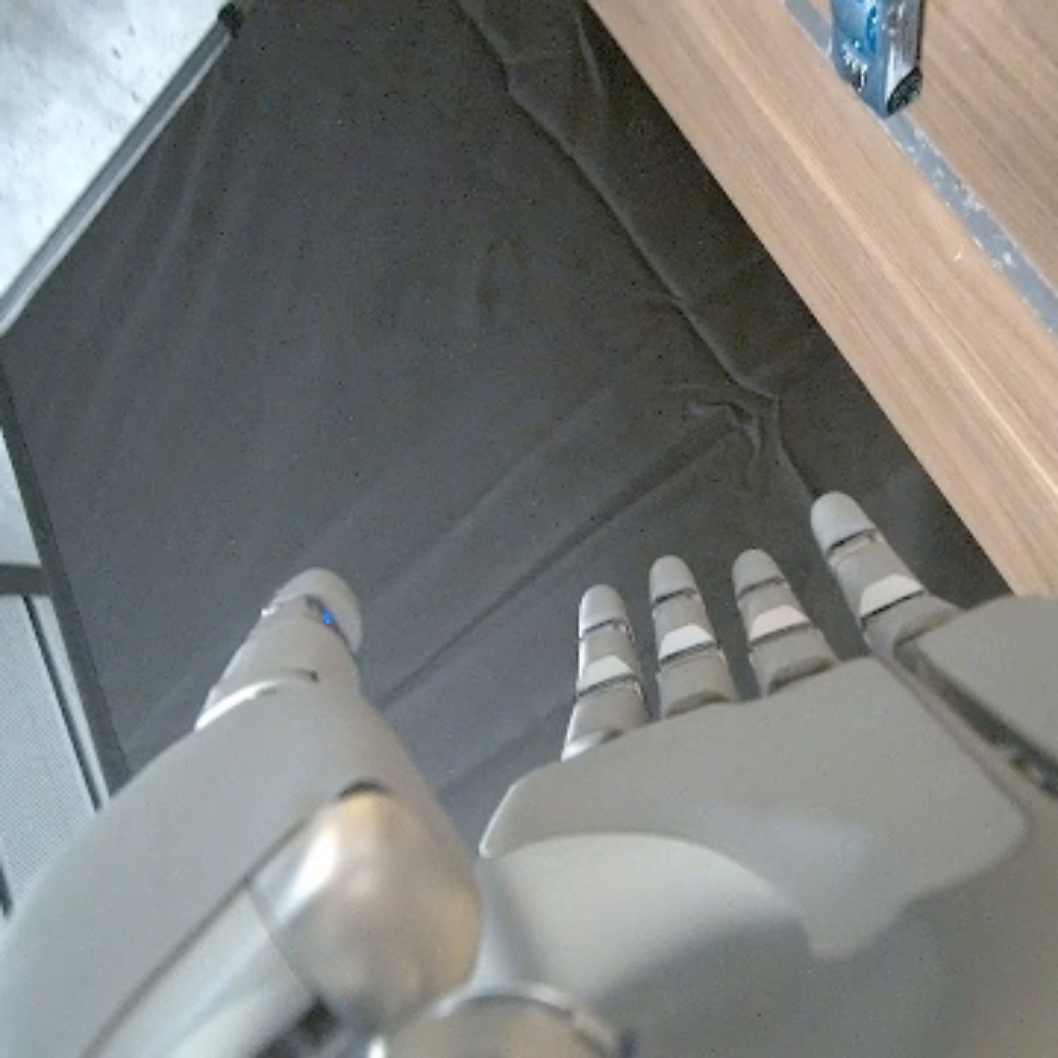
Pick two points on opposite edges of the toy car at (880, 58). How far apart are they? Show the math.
Physical size ≈ 3.0 cm
Edges: (833, 58), (921, 58)
Size in pixels = 921 - 833 = 88 px
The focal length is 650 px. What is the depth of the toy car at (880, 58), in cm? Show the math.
Depth = focal length * physical size / size in pixels = 650 * 3.0 / 88 = 22.2 cm
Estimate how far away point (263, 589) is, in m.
0.68
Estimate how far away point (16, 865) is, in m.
1.17
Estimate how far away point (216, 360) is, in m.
0.74
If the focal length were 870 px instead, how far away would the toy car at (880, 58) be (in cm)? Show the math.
Depth = focal length * physical size / size in pixels = 870 * 3.0 / 88 = 29.7 cm
